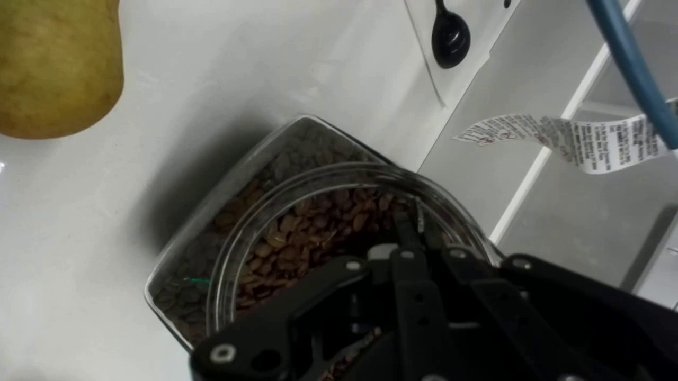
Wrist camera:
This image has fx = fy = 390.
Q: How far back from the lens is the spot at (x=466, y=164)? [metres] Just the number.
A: 0.375
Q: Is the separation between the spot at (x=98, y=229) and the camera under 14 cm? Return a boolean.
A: False
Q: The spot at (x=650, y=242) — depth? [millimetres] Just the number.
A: 271
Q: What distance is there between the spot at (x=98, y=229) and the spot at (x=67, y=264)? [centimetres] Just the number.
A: 2.6
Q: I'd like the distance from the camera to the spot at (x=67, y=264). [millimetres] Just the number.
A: 227
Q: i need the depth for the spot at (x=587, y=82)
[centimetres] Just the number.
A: 34.4
